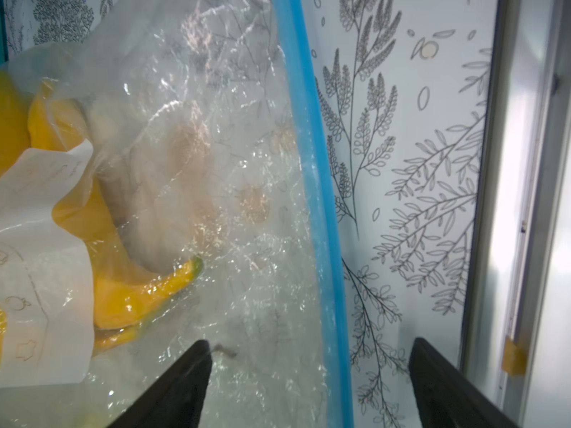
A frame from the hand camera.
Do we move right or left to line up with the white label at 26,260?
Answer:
left
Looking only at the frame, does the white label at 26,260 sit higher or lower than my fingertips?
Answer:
higher
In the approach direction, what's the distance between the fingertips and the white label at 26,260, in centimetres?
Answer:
3.9 cm
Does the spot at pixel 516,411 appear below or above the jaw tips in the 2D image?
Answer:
below
